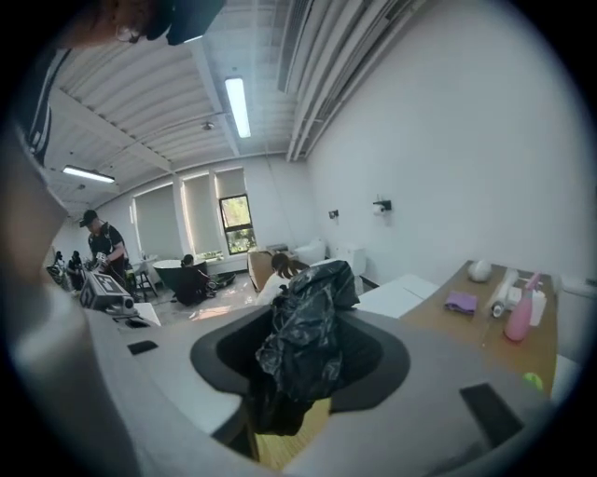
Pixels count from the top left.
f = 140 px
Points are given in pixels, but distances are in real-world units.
**Based on this photo, what's the distance between point [206, 292] and point [178, 253]? Reply in plain English.**
About 5.2 feet, straight-line.

**Of the two, point [206, 292] and point [201, 203], which one is farther back? Reply in plain English.**
Farther: point [201, 203]

**is point [253, 263] nearer to camera compared to point [331, 250]**
yes

**Point [247, 128] closer than point [263, 168]?**
yes

**Report the depth value at point [178, 253]. Reply in plain English.**
8.9 feet.

**Measure how far point [247, 128] and point [253, 263] are from each other. Reply in plain English.**
Straight line: 6.7 feet.

